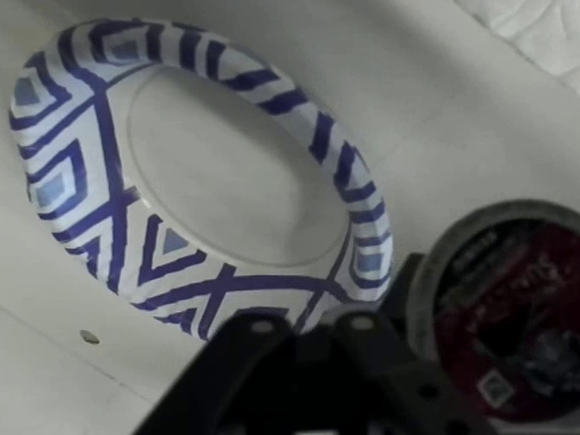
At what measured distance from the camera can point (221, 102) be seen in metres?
0.249

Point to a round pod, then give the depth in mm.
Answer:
[549, 304], 137 mm

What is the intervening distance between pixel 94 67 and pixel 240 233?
10.0 cm

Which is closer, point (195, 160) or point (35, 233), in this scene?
point (195, 160)

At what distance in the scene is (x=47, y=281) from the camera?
38.9cm

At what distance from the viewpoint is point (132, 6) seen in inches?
9.36

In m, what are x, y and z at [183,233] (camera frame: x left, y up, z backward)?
(0.048, -0.007, -0.299)

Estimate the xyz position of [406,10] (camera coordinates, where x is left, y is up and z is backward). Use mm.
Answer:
(-36, 65, -196)

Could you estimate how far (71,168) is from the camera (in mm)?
266

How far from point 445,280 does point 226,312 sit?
6.54 inches

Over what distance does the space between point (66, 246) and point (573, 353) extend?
215mm

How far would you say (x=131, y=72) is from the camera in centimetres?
24.0

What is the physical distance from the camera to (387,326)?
0.121m

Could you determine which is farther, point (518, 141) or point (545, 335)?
point (518, 141)

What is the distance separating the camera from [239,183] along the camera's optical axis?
0.272 m

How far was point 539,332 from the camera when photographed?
0.448 ft

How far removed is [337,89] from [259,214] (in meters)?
0.075
